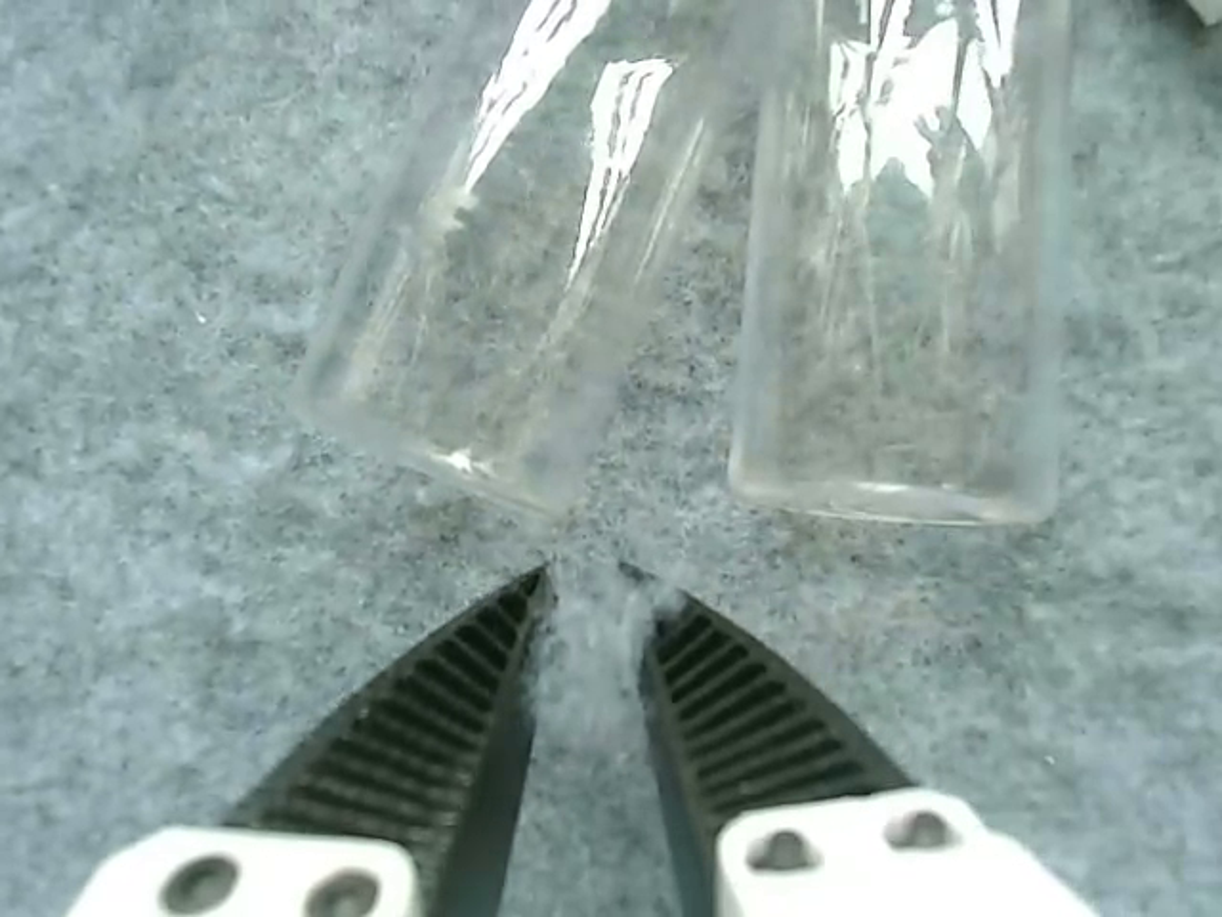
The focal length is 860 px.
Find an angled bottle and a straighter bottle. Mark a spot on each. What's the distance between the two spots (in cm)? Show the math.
Angled bottle: at (478, 289), depth ≈ 14.3 cm
Straighter bottle: at (909, 289), depth ≈ 13.6 cm
Offset in the image plane ≈ 6.9 cm
Depth offset = 14.3 - 13.6 = 0.7 cm
Straight-line distance = √(offset in the image plane² + depth offset²) = √(6.9² + 0.7²) = 6.9 cm
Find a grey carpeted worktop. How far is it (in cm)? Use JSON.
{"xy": [170, 478], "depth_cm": 14.5}
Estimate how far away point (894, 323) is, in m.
0.14
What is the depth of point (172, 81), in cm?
15.2
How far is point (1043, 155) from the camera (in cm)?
13.7
